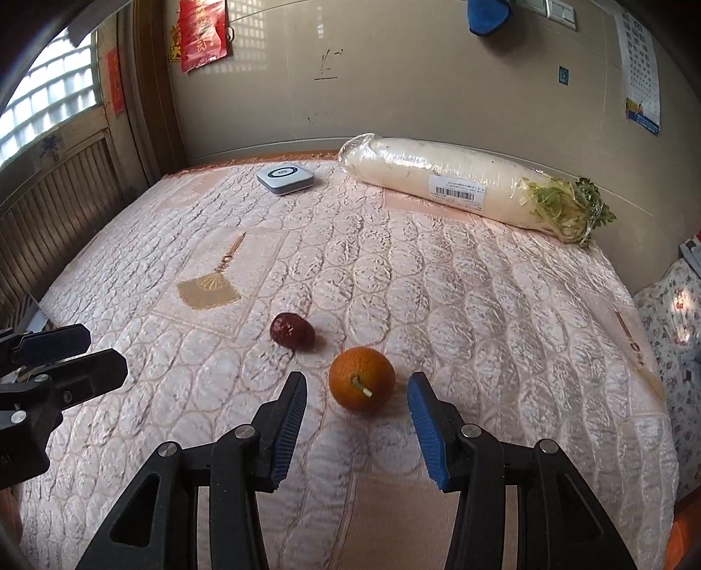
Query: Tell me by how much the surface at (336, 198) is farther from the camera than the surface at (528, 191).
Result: Approximately 9.5 centimeters.
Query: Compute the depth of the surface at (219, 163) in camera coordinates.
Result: Approximately 47.1 centimeters.
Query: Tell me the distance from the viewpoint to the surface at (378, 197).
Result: Approximately 28.7 centimeters.
